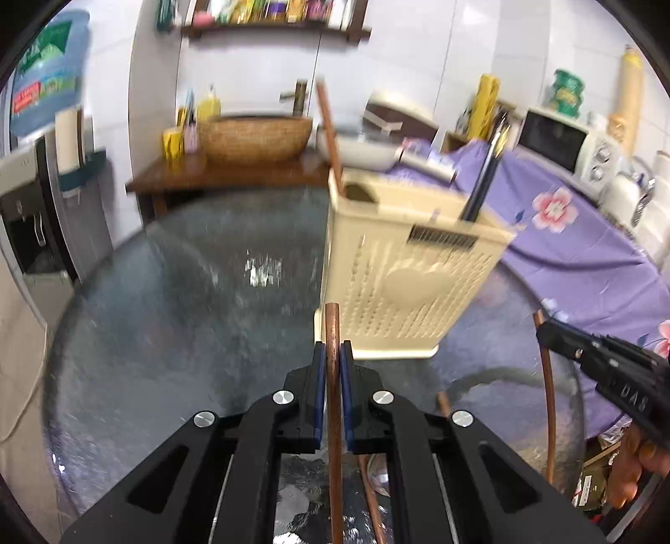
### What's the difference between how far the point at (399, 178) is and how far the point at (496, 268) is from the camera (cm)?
Something like 31.3 cm.

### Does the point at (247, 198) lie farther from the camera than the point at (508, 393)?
Yep.

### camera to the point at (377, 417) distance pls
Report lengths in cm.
Around 7.1 cm.

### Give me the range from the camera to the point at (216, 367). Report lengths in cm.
About 21.8 cm from the camera.

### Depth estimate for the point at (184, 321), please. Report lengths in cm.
About 25.1 cm from the camera.

